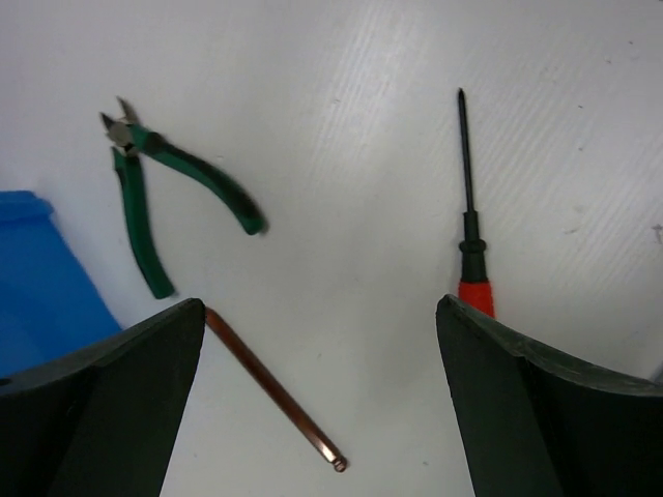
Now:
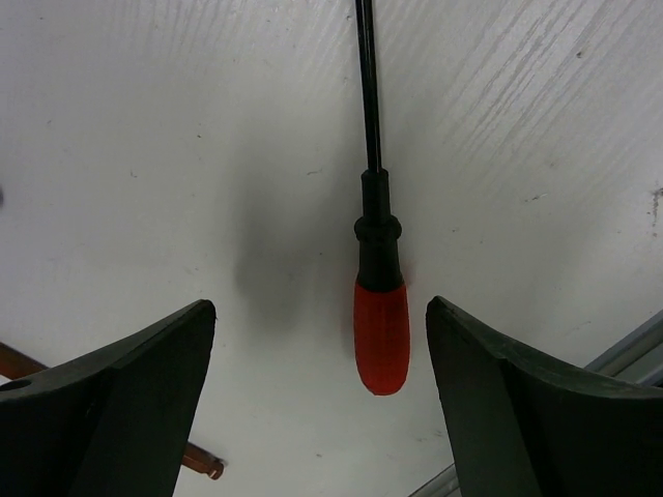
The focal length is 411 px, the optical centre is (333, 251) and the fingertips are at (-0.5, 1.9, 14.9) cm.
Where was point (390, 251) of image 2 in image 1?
[479, 258]
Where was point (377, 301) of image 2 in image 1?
[472, 289]
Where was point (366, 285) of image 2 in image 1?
[465, 279]
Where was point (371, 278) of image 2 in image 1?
[468, 274]
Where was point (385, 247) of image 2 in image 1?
[476, 256]
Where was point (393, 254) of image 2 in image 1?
[481, 261]
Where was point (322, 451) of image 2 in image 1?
[427, 459]
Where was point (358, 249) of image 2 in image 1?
[461, 257]
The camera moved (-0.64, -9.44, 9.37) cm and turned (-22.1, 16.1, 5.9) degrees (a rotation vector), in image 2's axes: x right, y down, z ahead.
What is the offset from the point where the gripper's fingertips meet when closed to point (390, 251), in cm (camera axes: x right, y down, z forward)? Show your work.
In image 1: (479, 258)
Lens distortion: small
Corrected for the turn = (479, 258) rotated by (22.1, -16.1, -5.9) degrees = (354, 86)
Shift in y = 86 - 251 = -165 px
Pixels from centre = 86 - 251 = -165 px
Depth = (focal length * move down - pixels from centre * move ahead) / shift = (411 * (-9.44) - (-165) * 9.37) / (-165) = (-3879.84 - (-1546.05)) / (-165) = -2333.79 / (-165) = 14.1 cm
Right of the camera = (x - centre x) * depth / focal length = (390 - 333) * 14.1 / 411 = 2.0 cm
Down from the camera = (y - centre y) * depth / focal length = (251 - 251) * 14.1 / 411 = 0.0 cm
Offset = (right, down, depth) - fingertips = (2.0, 0.0, 14.1) - (-0.5, 1.9, 14.9) = (2.5, -1.9, -0.8) cm
Would the fingertips close on that exact spot? no
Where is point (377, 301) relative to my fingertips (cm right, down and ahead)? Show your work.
In image 1: (472, 289)
Lens distortion: small
Corrected for the turn = (472, 289) rotated by (22.1, -16.1, -5.9) degrees = (349, 120)
Shift in y = 120 - 301 = -181 px
Pixels from centre = 120 - 251 = -131 px
Depth = (focal length * move down - pixels from centre * move ahead) / shift = (411 * (-9.44) - (-131) * 9.37) / (-181) = (-3879.84 - (-1227.47)) / (-181) = -2652.37 / (-181) = 14.7 cm
Right of the camera = (x - centre x) * depth / focal length = (377 - 333) * 14.7 / 411 = 1.6 cm
Down from the camera = (y - centre y) * depth / focal length = (301 - 251) * 14.7 / 411 = 1.8 cm
Offset = (right, down, depth) - fingertips = (1.6, 1.8, 14.7) - (-0.5, 1.9, 14.9) = (2.1, -0.1, -0.2) cm
Would the fingertips close on that exact spot? maybe
